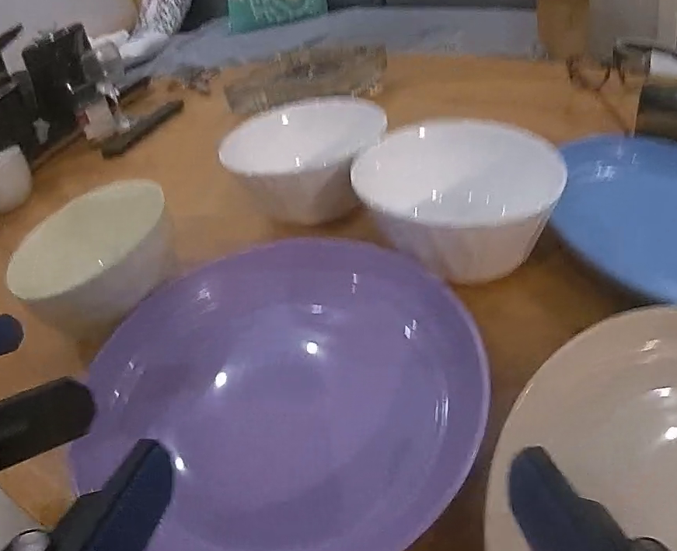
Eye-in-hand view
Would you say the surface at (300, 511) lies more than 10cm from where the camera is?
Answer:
yes
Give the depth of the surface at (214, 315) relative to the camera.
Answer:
26.9cm
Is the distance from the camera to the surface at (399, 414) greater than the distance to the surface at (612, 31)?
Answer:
no
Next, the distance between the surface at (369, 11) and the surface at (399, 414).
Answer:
167.4cm
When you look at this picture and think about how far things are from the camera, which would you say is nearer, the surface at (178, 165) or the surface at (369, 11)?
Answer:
the surface at (178, 165)
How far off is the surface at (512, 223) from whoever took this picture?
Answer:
21.4cm
